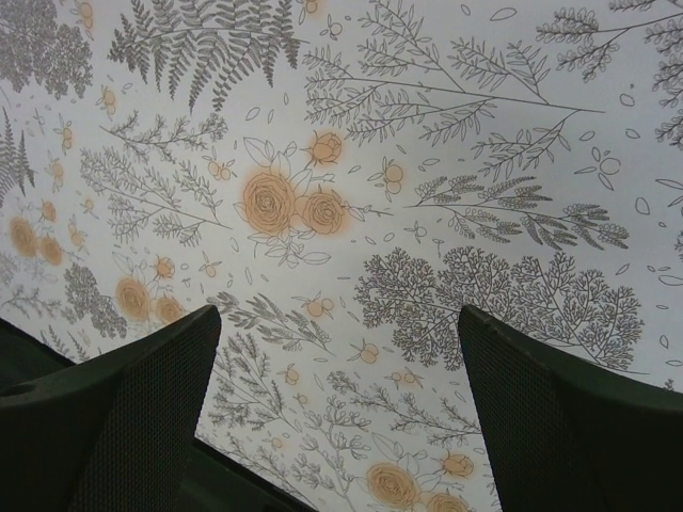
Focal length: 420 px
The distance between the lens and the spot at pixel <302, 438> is 32.6 centimeters.
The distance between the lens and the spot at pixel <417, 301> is 25.5 centimeters.
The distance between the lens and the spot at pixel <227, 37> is 25.9 centimeters.
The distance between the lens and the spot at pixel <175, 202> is 31.2 centimeters.
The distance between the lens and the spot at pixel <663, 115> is 18.4 centimeters.
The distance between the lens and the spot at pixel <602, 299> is 21.3 centimeters.
